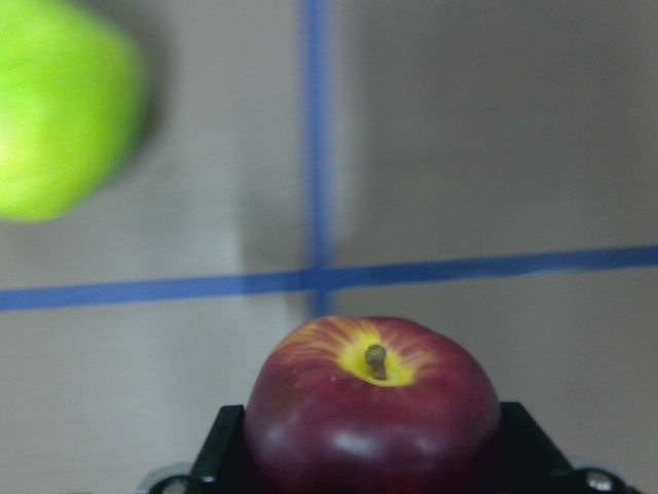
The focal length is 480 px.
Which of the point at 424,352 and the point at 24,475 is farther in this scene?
the point at 24,475

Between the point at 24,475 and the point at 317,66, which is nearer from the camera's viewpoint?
the point at 317,66

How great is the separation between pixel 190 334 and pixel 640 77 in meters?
0.23

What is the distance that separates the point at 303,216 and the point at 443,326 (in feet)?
0.28

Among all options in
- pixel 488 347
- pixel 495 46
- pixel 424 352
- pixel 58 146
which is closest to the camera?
pixel 424 352

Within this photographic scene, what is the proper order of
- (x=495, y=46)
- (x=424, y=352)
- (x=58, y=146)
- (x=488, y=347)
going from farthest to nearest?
(x=488, y=347) > (x=495, y=46) > (x=58, y=146) > (x=424, y=352)

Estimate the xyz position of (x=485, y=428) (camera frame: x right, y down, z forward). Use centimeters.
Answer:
(4.4, 5.1, 13.6)

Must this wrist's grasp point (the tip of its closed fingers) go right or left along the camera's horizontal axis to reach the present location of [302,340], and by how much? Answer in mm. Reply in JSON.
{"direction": "left", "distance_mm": 22}

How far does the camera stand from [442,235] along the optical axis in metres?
0.22

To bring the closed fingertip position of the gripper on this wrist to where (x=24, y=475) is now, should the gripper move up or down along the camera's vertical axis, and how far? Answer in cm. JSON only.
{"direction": "down", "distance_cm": 5.7}

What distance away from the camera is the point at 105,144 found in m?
0.19

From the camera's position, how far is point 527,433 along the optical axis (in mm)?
127

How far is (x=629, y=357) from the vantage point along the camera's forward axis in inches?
9.20

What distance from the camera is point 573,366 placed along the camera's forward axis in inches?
9.21

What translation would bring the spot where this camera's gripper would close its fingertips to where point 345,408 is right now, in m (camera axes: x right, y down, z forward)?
(-0.009, -0.015, -0.033)

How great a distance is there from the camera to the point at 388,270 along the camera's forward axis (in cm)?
22.3

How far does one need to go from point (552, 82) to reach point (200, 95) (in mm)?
153

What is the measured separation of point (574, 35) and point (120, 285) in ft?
0.76

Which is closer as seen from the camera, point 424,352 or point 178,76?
point 424,352

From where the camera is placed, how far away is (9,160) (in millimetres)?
166

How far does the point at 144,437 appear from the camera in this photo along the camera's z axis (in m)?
0.24

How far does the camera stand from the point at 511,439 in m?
0.13

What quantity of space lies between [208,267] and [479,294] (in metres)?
0.13

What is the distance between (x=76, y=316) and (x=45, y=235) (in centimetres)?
4.0

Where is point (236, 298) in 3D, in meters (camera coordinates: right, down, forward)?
(-0.045, 0.024, 0.224)

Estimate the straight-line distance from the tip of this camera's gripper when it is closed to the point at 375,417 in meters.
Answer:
0.04

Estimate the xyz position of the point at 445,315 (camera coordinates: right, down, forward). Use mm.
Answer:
(54, 32, 228)
